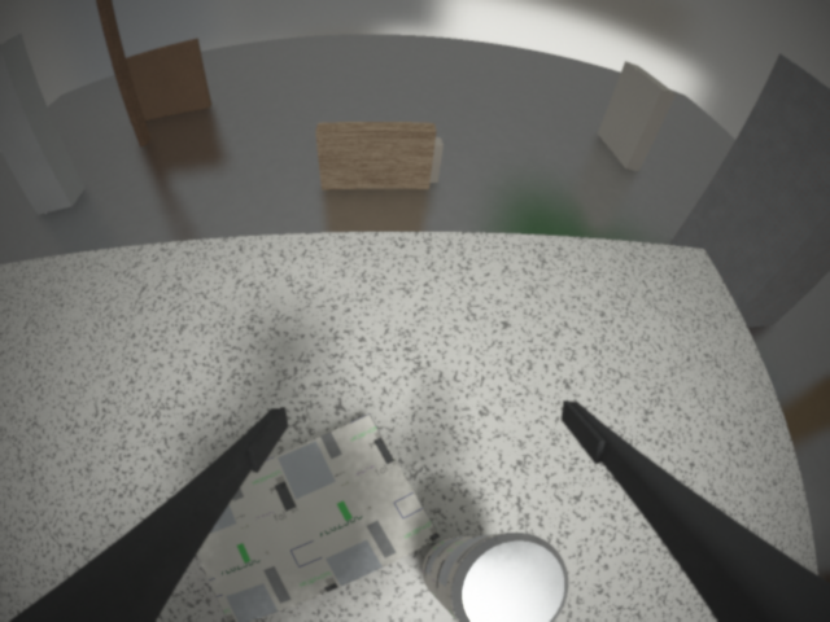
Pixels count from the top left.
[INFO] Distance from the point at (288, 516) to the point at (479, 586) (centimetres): 14.1
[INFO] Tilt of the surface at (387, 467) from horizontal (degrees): 0
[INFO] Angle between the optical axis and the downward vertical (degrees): 35
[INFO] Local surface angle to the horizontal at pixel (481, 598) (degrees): 0
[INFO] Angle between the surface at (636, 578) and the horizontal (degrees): 0
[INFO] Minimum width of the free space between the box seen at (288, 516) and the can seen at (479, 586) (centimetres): 0.6
